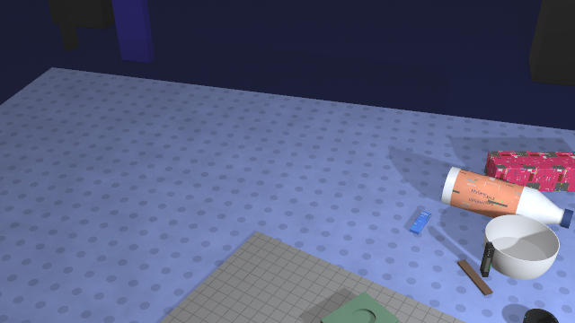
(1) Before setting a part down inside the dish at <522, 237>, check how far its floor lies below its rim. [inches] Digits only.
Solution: 1.6
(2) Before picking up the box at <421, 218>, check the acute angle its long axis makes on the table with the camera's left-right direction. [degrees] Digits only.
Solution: 57
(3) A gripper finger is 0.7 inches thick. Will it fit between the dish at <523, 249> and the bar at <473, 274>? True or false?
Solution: true
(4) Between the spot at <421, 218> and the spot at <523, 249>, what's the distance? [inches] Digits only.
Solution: 6.5
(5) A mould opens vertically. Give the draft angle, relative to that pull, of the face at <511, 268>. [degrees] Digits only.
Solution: 10
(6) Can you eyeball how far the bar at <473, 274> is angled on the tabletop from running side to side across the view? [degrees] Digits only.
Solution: 70
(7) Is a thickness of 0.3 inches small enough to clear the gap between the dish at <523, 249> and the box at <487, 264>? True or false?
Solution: false
